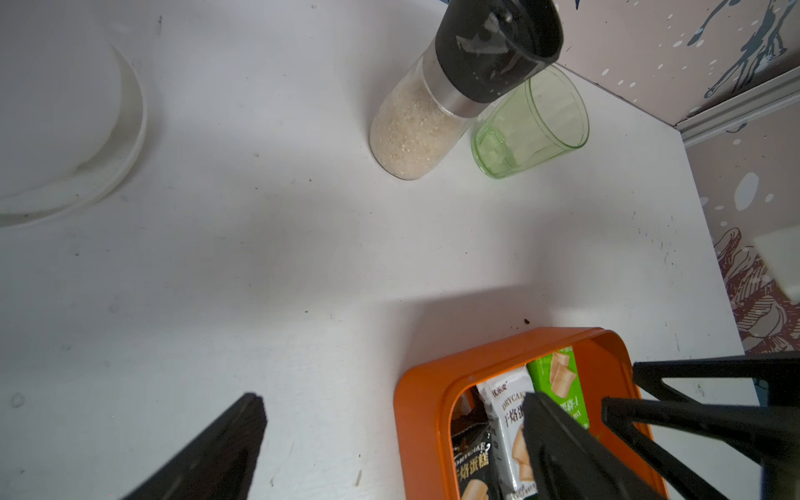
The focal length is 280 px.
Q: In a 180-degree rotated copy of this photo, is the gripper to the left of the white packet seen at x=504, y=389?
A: no
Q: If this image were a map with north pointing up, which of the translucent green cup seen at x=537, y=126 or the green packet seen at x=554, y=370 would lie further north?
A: the translucent green cup
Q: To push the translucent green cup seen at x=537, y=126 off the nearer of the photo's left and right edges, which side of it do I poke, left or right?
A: left
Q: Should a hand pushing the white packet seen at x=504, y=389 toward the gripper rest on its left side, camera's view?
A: no
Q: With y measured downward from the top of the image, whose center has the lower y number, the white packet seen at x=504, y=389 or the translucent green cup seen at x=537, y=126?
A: the translucent green cup
